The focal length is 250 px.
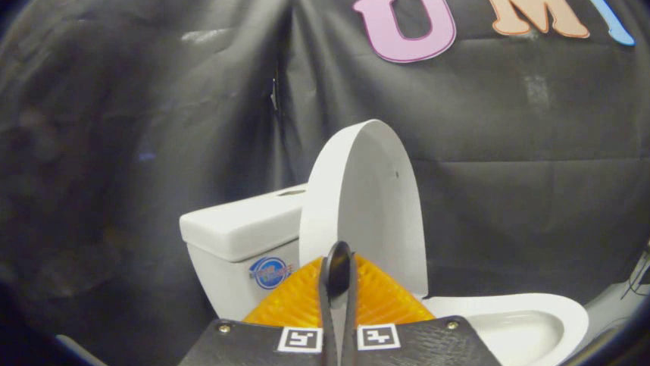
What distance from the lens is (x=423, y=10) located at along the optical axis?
0.55 metres

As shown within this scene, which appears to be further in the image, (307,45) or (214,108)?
(307,45)

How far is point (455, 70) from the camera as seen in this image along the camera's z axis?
0.56 metres

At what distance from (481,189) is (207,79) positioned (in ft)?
2.58

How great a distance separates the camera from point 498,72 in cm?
48.3

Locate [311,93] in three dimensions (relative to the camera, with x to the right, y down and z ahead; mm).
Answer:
(-45, -326, 747)

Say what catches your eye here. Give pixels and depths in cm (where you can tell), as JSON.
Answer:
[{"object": "bowl", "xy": [530, 331]}, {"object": "creased black cloth wall", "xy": [152, 73], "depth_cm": 43.0}, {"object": "lid", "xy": [367, 202]}, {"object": "tank", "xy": [239, 233], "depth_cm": 20.9}]

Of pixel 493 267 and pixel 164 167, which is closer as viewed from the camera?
pixel 164 167

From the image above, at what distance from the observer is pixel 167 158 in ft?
1.55

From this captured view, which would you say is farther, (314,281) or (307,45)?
(307,45)

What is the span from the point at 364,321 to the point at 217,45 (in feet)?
2.42

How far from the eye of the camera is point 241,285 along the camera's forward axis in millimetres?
210

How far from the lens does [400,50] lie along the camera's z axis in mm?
641

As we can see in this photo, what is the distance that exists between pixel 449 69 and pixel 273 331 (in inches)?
29.35

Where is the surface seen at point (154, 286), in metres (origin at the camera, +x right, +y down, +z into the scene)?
(-0.392, 0.279, 0.420)

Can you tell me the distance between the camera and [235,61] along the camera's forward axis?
22.64 inches

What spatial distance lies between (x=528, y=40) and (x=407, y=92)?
0.43m

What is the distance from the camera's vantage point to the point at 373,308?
90 mm
